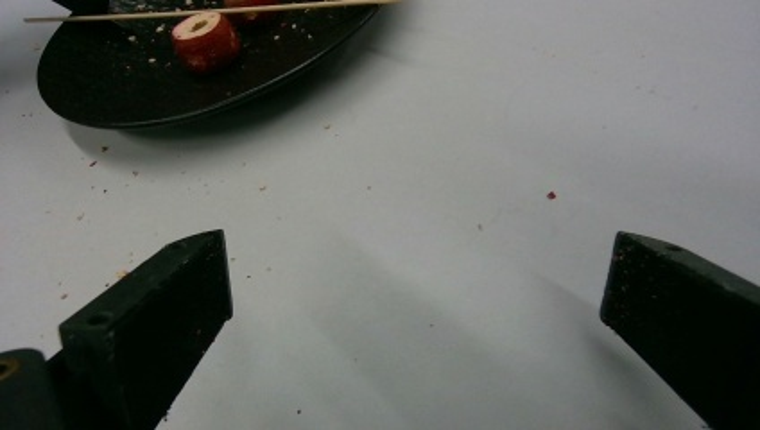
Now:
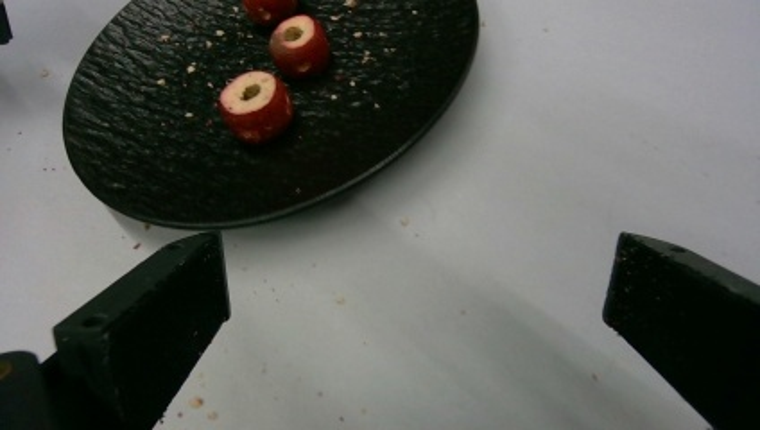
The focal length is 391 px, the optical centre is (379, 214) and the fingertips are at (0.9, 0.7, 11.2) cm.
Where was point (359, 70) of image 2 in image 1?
[301, 17]
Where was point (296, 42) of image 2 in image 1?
out of view
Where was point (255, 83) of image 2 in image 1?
[203, 19]
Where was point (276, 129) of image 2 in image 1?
[221, 58]
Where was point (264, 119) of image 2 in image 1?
[208, 44]
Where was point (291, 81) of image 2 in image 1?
[242, 30]
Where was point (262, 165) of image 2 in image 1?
[205, 87]
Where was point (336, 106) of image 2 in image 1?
[277, 43]
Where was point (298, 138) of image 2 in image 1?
[240, 67]
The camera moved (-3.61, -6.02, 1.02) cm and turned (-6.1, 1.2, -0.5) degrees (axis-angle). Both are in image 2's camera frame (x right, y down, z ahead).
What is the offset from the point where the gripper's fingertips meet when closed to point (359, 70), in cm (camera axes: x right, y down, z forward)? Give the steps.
Same point in image 1: (301, 17)
Lens distortion: small
Without the rotation = (301, 17) rotated by (6.1, -1.2, 0.5) degrees = (289, -40)
Parallax in y = -40 - 70 = -110 px
Pixels from centre = -40 - 214 = -254 px
Depth = (focal length * move down - pixels from centre * move ahead) / parallax = (391 * (-6.02) - (-254) * 1.02) / (-110) = (-2353.82 - (-259.08)) / (-110) = -2094.74 / (-110) = 19.0 cm
Right of the camera = (x - centre x) * depth / focal length = (359 - 379) * 19.0 / 391 = -1.0 cm
Down from the camera = (y - centre y) * depth / focal length = (70 - 214) * 19.0 / 391 = -7.0 cm
Offset = (right, down, depth) - fingertips = (-1.0, -7.0, 19.0) - (0.9, 0.7, 11.2) = (-1.9, -7.7, 7.8) cm
Would closing now pinch that exact spot? no
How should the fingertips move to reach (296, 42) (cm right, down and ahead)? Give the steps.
Same point in image 1: out of view, so can't triangulate
Estimated depth ≈ 18.0 cm
Right of the camera = (x - centre x) * depth / focal length = (296 - 379) * 18.0 / 391 = -3.8 cm
Down from the camera = (y - centre y) * depth / focal length = (42 - 214) * 18.0 / 391 = -7.9 cm
Offset = (right, down, depth) - fingertips = (-3.8, -7.9, 18.0) - (0.9, 0.7, 11.2) = (-4.7, -8.6, 6.8) cm
Would closing now pinch that exact spot? no
